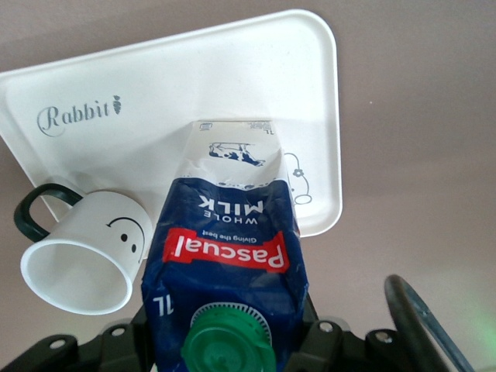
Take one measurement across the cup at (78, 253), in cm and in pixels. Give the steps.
Actual size ≈ 11.2 cm
Edge pixels: (70, 311), (87, 195)
Size in pixels = sqrt((87 - 70)^2 + (311 - 195)^2) = 117 px
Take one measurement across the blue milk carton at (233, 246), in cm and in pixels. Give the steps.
Actual size ≈ 6.1 cm
Edge pixels: (151, 246), (300, 246)
Size in pixels = 300 - 151 = 149 px
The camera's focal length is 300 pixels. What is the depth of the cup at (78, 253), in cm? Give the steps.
Distance = focal length * actual size / size in pixels = 300 * 11.2 / 117 = 28.7 cm
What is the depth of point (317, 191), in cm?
31.6
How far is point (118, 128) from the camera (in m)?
0.282
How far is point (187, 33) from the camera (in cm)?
24.0
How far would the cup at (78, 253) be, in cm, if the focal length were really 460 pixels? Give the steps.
Distance = focal length * actual size / size in pixels = 460 * 11.2 / 117 = 44.0 cm
